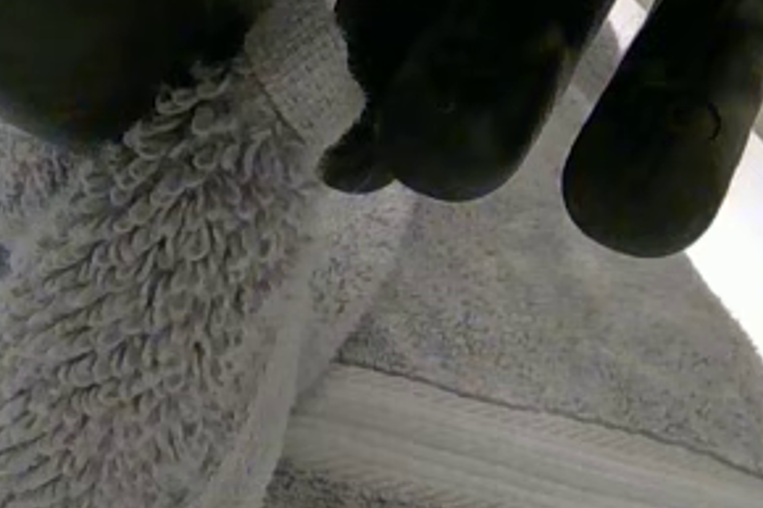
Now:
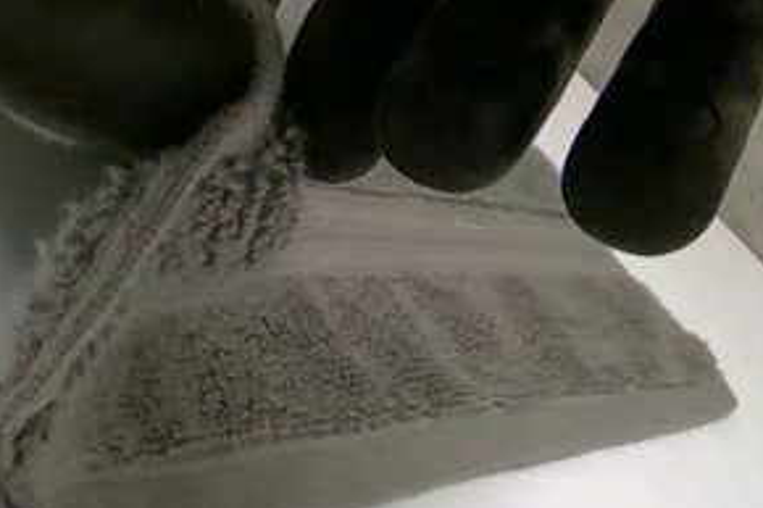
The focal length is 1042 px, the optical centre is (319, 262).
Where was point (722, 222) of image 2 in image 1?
out of view
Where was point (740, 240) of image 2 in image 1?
out of view
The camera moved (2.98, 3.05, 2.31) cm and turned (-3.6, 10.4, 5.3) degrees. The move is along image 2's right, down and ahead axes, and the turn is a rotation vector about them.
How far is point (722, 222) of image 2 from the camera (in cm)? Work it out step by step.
Same point in image 1: out of view, so can't triangulate
Depth by eye ≈ 64.6 cm
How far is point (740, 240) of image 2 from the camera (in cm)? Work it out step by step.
Same point in image 1: out of view, so can't triangulate
Depth by eye ≈ 64.1 cm
